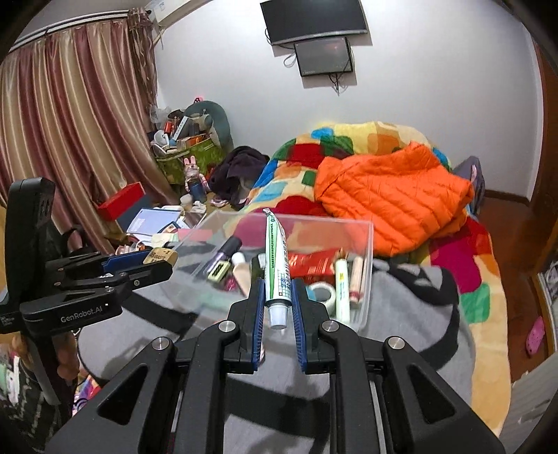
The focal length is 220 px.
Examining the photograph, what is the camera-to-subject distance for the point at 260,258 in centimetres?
28.2

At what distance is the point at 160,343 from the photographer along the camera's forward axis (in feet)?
0.207

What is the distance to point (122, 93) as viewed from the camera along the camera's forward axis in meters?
1.265

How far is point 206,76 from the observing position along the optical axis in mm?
1525

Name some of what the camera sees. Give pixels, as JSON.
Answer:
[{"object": "bin", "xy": [366, 265]}]

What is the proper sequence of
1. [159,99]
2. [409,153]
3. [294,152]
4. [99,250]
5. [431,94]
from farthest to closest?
[159,99]
[99,250]
[431,94]
[294,152]
[409,153]

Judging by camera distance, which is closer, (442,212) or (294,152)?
(442,212)

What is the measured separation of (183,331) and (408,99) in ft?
5.967

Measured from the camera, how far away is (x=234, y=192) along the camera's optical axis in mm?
1088

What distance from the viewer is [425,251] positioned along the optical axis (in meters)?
0.438

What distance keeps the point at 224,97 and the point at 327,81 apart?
3.000 ft

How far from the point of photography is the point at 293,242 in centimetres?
33.2

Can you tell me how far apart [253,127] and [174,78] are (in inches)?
41.10

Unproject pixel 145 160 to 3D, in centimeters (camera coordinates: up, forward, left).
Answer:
(63.9, 160.9, 115.4)

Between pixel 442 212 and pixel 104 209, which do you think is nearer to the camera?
pixel 442 212

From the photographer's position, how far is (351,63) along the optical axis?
109.7 cm

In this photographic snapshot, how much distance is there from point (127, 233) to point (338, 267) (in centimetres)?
98.7

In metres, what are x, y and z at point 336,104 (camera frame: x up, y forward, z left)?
(0.981, 1.407, -0.482)
